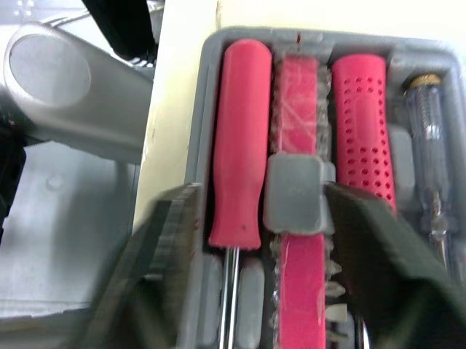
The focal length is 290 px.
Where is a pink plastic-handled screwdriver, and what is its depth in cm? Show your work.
Location: (240, 148)
Opposite edges: (214, 193), (259, 195)
Span in the image = sqrt((259 - 214)**2 + (195 - 193)**2) = 45 px
Physical span ~ 1.8 cm
Distance from the camera = focal length * physical span / span in the image = 290 * 1.8 / 45 = 11.6 cm
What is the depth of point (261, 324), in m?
0.10
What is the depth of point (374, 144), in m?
0.12
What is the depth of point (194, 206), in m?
0.11
